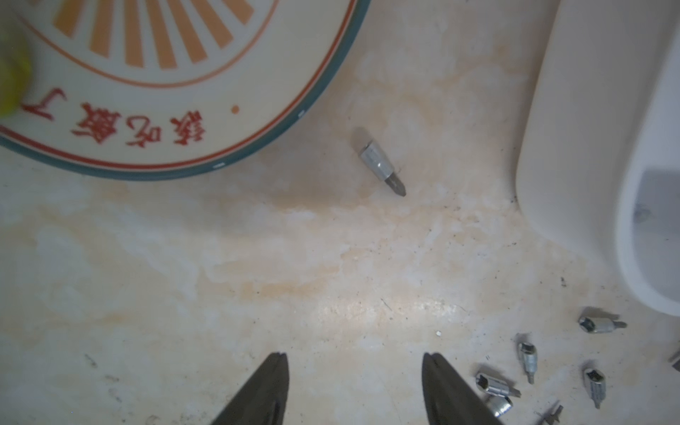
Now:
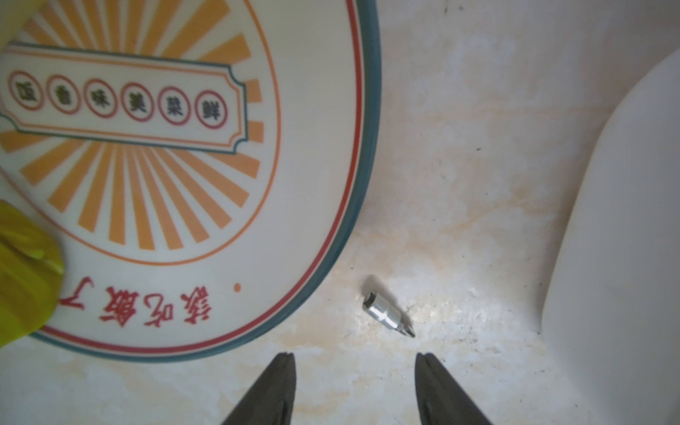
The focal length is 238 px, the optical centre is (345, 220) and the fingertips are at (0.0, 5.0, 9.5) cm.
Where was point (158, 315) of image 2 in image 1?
[143, 136]
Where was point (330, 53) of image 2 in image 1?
out of view
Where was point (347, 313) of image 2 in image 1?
[342, 171]
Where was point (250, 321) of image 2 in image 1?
[243, 139]
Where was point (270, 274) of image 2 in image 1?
[272, 96]
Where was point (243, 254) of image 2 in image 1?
[244, 77]
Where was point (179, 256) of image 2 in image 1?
[171, 78]
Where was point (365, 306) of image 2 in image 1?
[360, 153]
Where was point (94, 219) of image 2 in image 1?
[73, 22]
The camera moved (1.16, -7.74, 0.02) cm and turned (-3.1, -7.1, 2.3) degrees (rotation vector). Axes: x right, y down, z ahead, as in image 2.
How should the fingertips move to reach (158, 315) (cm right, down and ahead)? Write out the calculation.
Same point in image 1: (143, 136)
Lens distortion: small
Without the rotation = (143, 136) rotated by (3.1, 7.1, -2.3) degrees = (183, 137)
Disparity in y = 137 - 315 = -178 px
Pixels from centre = 137 - 220 = -83 px
Depth = (focal length * move down - pixels from centre * move ahead) / disparity = (238 * (-7.74) - (-83) * 0.02) / (-178) = (-1842.12 - (-1.66)) / (-178) = -1840.46 / (-178) = 10.3 cm
Right of the camera ≈ -8.1 cm
Down from the camera ≈ 3.9 cm
Offset = (right, down, depth) - fingertips = (-8.1, 3.9, 10.3) - (0.0, 5.0, 9.5) = (-8.1, -1.1, 0.8) cm
Between the fingers? no
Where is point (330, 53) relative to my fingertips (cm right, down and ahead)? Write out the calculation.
Same point in image 1: out of view, so can't triangulate
Depth by eye ≈ 7.6 cm
Right of the camera ≈ -0.5 cm
Down from the camera ≈ -5.0 cm
Offset = (right, down, depth) - fingertips = (-0.5, -5.0, 7.6) - (0.0, 5.0, 9.5) = (-0.5, -10.0, -1.9) cm
Between the fingers? no
